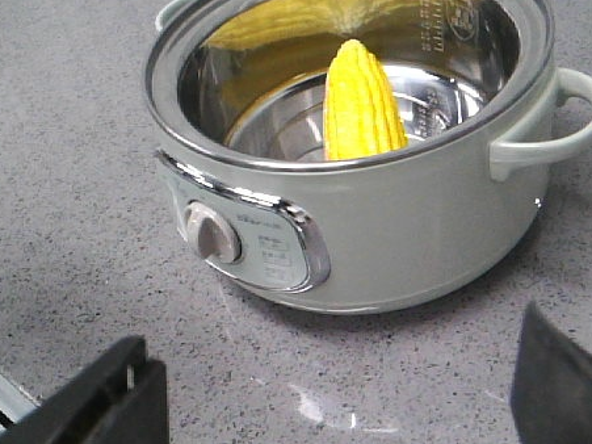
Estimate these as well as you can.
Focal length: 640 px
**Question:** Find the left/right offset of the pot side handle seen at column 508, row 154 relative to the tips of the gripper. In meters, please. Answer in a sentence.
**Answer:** The horizontal offset in the image from the tool tip to the pot side handle seen at column 508, row 154 is 0.085 m right.

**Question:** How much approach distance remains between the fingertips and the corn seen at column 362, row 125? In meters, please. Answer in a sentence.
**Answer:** Only counting the approach direction, the corn seen at column 362, row 125 is forward of the fingertip plane by 0.277 m.

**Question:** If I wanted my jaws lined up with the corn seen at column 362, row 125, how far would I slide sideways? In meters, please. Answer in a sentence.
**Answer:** Laterally, the corn seen at column 362, row 125 lies away from the gripper tips by 0.019 m right.

